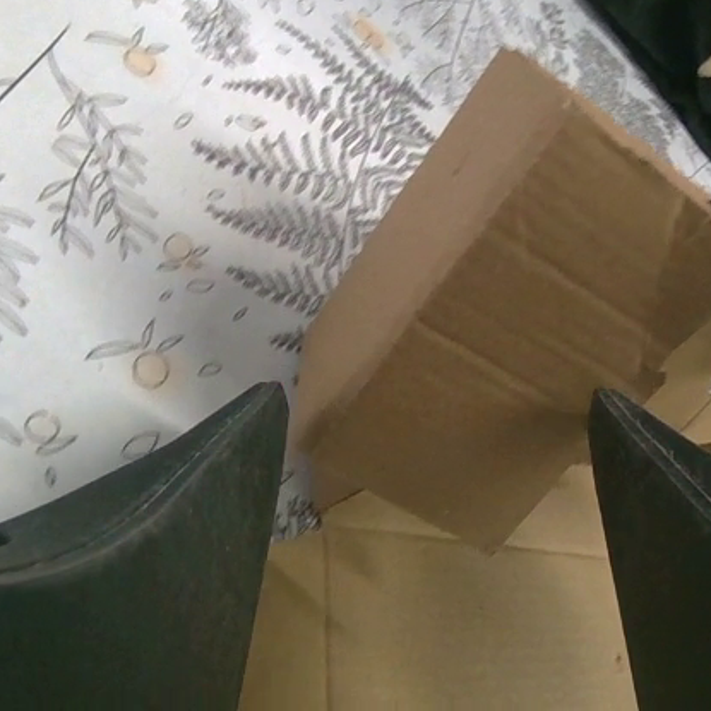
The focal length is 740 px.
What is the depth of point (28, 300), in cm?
15.0
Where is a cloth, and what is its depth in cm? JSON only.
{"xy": [93, 98], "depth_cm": 18.2}
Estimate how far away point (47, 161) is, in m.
0.166
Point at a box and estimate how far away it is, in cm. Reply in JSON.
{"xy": [552, 257], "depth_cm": 14.5}
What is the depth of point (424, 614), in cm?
18.8
